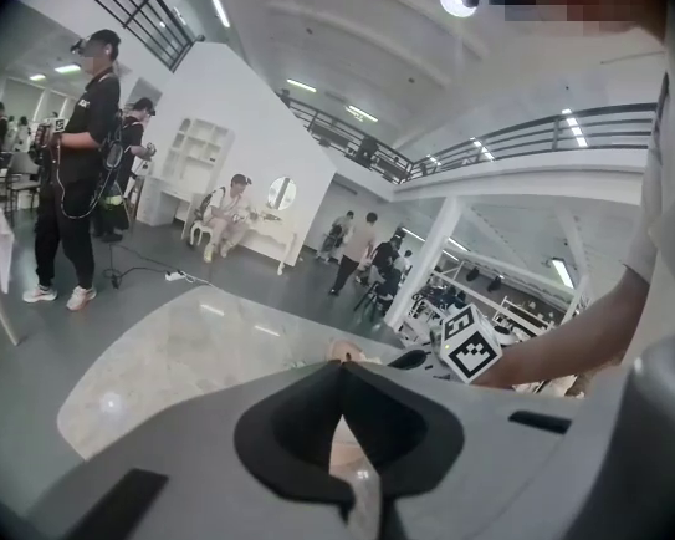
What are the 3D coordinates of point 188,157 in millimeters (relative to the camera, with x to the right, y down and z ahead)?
(-2582, -1941, 2455)

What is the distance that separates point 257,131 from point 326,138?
2.43 m

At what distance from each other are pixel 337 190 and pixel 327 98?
4.32m

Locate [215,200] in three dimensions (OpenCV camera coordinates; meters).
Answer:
(-1.657, -0.938, 2.219)

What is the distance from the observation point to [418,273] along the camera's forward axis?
2861mm

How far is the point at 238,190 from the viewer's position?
232.1 cm

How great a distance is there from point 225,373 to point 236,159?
11.524 ft

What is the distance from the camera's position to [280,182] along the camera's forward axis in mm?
3025

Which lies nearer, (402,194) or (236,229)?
(236,229)

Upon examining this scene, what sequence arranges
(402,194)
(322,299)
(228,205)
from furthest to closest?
(402,194)
(322,299)
(228,205)

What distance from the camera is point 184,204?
289.3cm

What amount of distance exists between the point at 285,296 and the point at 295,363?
7.038 ft

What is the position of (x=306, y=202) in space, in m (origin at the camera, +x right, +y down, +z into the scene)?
(-0.560, -1.218, 3.238)

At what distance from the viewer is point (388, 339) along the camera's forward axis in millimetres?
2735

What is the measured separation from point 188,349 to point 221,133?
357.9 cm

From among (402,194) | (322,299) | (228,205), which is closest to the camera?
(228,205)

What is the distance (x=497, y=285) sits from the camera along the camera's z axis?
208.8 cm

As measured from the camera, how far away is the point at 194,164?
2.53 metres

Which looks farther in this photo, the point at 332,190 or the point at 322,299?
the point at 332,190

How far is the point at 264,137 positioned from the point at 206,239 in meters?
2.00

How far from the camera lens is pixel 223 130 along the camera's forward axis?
2406 millimetres

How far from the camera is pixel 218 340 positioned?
1.396ft

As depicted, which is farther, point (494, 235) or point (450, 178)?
point (494, 235)
